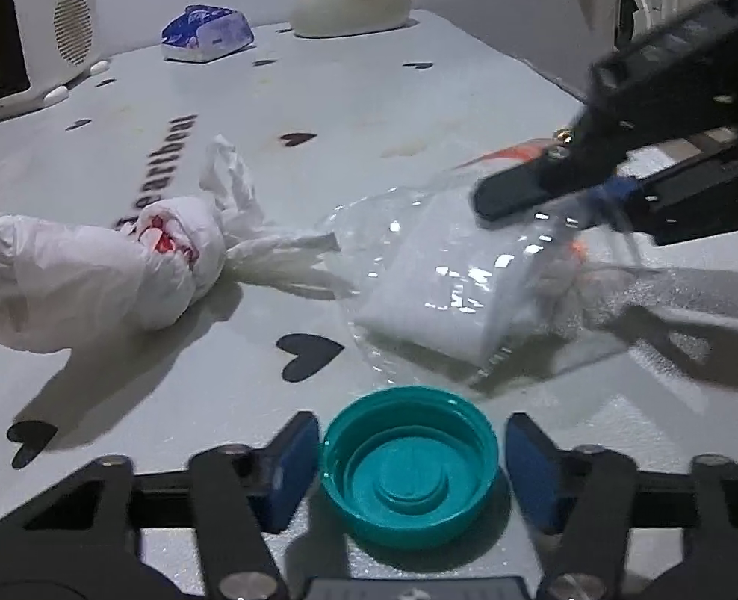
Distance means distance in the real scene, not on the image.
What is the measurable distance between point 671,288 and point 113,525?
23.6cm

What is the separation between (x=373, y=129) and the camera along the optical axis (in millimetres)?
406

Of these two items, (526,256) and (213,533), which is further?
(526,256)

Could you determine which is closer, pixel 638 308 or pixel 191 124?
pixel 638 308

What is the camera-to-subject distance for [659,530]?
13.3 centimetres

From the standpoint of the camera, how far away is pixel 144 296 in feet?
0.68

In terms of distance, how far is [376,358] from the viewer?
0.21 metres

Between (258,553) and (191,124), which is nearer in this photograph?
(258,553)

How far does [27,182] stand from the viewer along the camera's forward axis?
1.322 ft

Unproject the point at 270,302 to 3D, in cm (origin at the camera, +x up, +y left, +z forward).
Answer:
(-0.1, 4.3, 24.3)

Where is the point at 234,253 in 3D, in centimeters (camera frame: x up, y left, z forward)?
(2.1, 6.1, 25.0)

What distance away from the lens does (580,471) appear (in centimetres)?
9.8

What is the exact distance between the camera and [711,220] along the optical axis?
184 millimetres

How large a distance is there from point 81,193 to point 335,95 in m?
0.24

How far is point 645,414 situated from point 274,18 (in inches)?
36.15

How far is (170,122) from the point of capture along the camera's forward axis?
0.48 meters

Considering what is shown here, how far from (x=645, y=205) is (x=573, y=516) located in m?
0.16

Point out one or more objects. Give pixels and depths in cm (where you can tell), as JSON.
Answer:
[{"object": "teal bottle cap", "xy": [411, 479], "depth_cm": 14.0}, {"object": "white heater", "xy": [33, 19], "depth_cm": 55.3}, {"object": "white table", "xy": [41, 423], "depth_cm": 19.1}, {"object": "tied white plastic bag", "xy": [71, 273], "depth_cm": 17.5}, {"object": "blue tissue pack", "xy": [205, 32], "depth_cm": 65.3}, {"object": "clear plastic bag", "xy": [452, 288]}]
